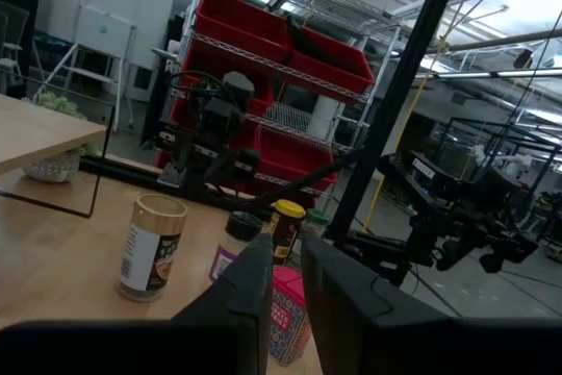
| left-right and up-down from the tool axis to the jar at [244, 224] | 1 in to the left and 5 in down |
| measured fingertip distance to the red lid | 11 in |
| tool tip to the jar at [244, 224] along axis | 11 in |
